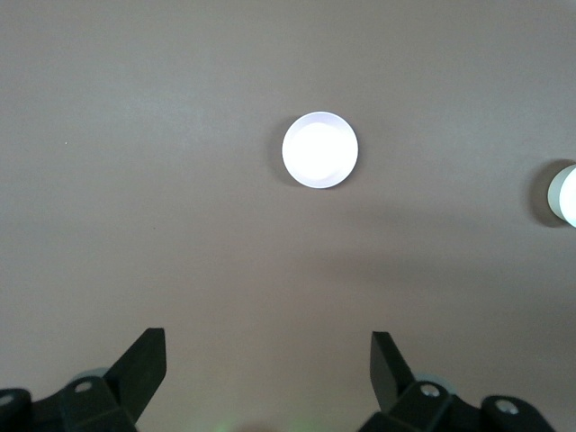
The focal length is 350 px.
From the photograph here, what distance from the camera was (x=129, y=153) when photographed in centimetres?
59.3

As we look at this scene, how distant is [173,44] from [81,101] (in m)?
0.182

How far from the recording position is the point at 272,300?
2.072ft

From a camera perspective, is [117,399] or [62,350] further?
[62,350]

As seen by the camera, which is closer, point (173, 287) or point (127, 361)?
point (127, 361)

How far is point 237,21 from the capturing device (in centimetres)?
55.7

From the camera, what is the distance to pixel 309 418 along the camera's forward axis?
669mm

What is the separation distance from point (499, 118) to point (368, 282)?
0.353m

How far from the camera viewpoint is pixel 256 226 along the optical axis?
61.1cm

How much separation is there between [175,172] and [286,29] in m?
0.298

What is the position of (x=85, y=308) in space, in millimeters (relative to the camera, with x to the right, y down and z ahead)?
(-380, 163, 639)

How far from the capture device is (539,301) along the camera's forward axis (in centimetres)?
62.5

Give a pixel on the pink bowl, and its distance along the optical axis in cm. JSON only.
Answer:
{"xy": [320, 151], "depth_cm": 57.8}

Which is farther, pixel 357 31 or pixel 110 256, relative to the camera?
pixel 110 256

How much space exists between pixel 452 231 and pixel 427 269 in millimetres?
79

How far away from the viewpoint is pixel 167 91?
1.888ft

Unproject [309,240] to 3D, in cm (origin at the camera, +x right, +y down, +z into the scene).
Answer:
(3.2, 3.7, 61.4)

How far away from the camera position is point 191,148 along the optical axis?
590 mm
